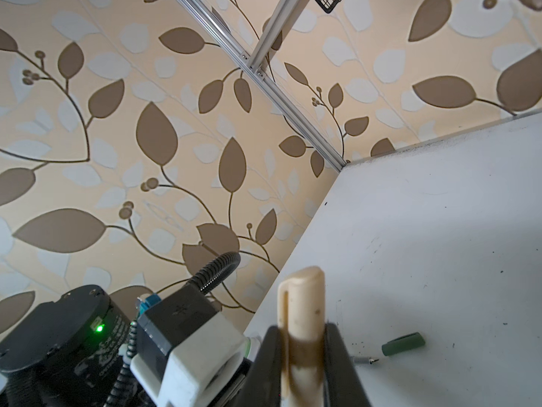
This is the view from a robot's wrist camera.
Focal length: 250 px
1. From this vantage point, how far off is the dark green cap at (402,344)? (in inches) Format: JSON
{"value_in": 12.2}
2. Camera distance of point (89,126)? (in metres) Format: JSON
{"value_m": 0.655}
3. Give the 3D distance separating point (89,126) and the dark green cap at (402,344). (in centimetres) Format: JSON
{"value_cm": 77.3}
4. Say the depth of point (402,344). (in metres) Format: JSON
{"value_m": 0.309}
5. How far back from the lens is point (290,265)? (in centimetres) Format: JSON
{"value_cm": 70.5}
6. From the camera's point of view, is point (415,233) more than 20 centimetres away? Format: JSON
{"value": true}
